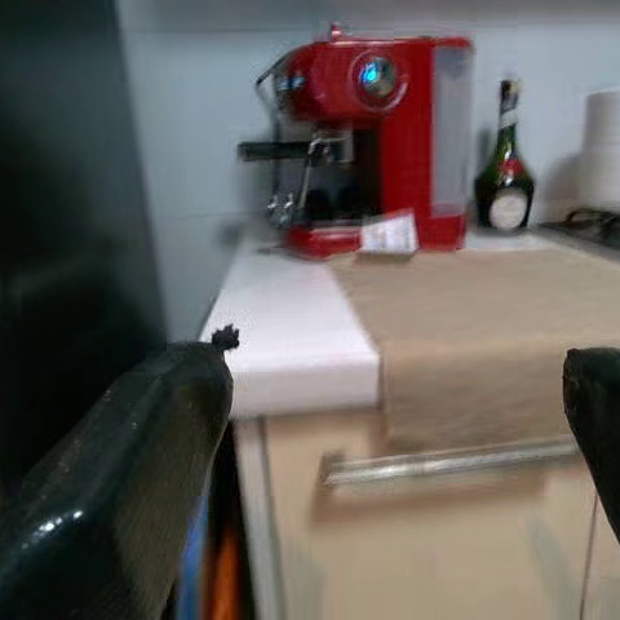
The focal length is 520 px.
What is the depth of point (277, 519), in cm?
42.1
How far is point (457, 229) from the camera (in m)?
0.727
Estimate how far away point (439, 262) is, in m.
0.670
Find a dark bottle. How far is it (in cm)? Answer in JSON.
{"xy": [503, 186], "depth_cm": 82.9}
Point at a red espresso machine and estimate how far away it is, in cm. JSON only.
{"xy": [385, 102], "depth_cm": 65.8}
